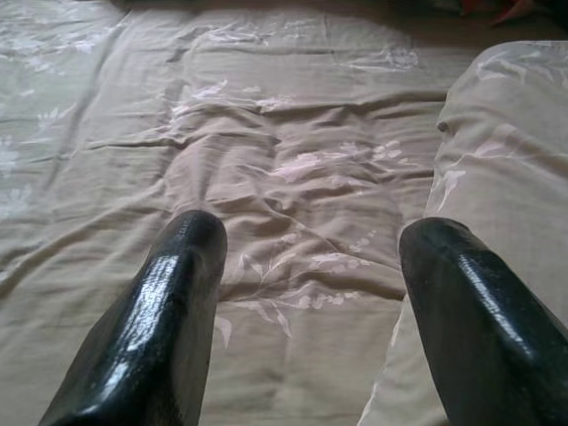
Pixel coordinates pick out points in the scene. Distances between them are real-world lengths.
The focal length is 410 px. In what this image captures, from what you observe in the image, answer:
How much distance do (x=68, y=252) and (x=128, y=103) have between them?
29.1 cm

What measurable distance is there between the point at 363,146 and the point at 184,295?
53.8 cm

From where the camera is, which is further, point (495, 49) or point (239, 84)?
point (239, 84)

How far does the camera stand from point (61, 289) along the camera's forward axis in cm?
40.5

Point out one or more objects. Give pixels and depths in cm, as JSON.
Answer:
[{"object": "wrinkled beige sheet", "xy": [294, 164], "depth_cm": 54.6}]

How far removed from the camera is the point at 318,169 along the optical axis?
1.772ft

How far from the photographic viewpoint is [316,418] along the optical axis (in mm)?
329

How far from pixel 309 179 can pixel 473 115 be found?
212mm

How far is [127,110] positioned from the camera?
619mm

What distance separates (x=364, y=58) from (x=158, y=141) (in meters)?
0.411

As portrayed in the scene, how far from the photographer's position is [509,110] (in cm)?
44.8

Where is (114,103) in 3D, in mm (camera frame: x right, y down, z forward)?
(-269, -173, 630)

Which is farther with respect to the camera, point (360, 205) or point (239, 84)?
point (239, 84)

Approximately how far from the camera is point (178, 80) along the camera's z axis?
0.677 metres

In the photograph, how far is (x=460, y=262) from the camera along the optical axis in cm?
7.5

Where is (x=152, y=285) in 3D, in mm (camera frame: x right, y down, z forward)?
(-22, 12, 66)

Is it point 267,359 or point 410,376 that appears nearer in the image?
point 410,376

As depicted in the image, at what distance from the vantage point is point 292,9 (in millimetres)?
856
